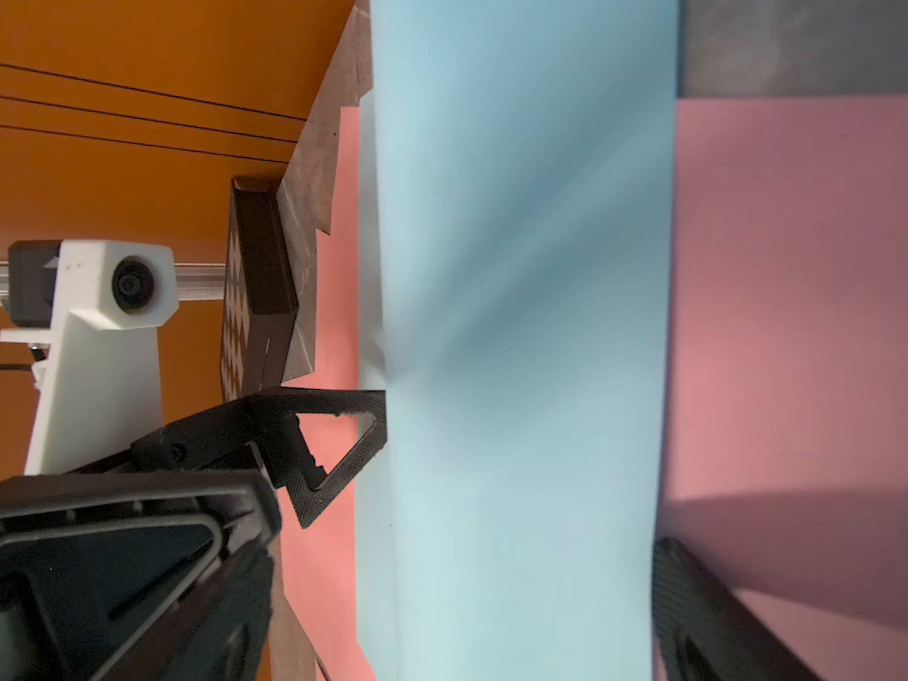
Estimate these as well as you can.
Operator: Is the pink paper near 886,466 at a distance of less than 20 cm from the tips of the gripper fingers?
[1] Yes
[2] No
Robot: 1
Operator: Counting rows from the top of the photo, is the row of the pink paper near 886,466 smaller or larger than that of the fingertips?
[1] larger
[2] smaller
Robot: 2
